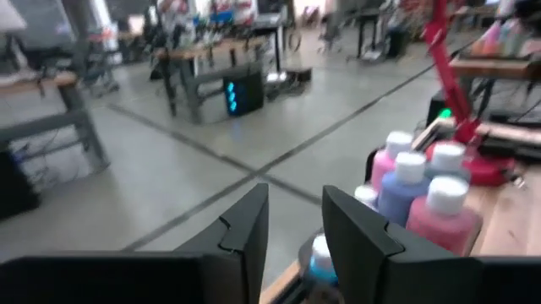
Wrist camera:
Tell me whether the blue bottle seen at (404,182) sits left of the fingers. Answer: no
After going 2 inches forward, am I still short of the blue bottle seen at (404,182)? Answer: yes
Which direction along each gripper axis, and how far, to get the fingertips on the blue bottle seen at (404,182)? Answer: 4.8 inches to the right, 2.6 inches down, 6.1 inches forward
